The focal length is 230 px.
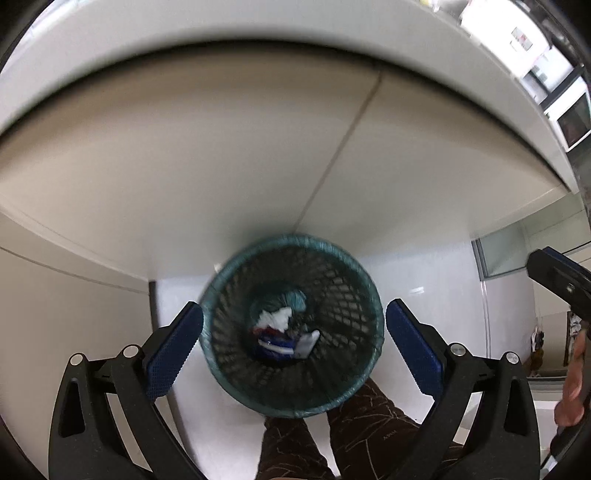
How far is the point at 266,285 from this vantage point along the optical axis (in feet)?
1.676

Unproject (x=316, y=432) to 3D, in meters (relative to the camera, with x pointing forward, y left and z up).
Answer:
(0.649, -0.088, -0.735)

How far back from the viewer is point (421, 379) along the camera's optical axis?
6.6cm

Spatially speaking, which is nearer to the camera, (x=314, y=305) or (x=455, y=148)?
(x=455, y=148)

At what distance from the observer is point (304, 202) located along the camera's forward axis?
28.6 centimetres

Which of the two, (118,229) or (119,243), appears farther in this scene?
(119,243)

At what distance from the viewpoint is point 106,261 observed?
0.378 metres

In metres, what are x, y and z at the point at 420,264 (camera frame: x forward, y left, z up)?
(0.973, -0.612, -0.105)

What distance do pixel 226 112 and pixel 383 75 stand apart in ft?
0.345

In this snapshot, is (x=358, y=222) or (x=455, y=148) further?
(x=358, y=222)

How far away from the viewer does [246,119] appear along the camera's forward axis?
0.137 metres

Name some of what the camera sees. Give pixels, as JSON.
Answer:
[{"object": "round teal mesh wastebasket", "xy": [292, 325]}]

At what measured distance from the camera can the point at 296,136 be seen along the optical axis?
16.2 cm

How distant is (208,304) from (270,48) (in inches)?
11.77

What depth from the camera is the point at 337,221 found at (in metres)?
0.377

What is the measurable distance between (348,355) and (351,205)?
26.4 cm

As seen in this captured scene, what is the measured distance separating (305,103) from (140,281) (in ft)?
2.306

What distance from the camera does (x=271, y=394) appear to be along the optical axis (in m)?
0.313
